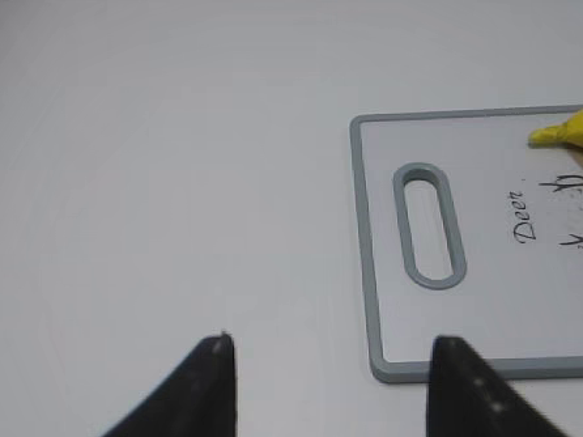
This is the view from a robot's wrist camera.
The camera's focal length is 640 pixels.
The camera is separated from point (84, 237) by 46.8 centimetres.
Looking at point (165, 89) and point (105, 276), what sits nearer the lens is point (105, 276).
Of point (92, 381) and point (489, 93), the camera is closer to point (92, 381).
Seen from the camera, point (565, 215) lies at a depth of 43.6 centimetres.
The distance from point (84, 237) to point (165, 89) is 17.2 centimetres.
The estimated depth of point (565, 407) from the camera is 35.3 centimetres.
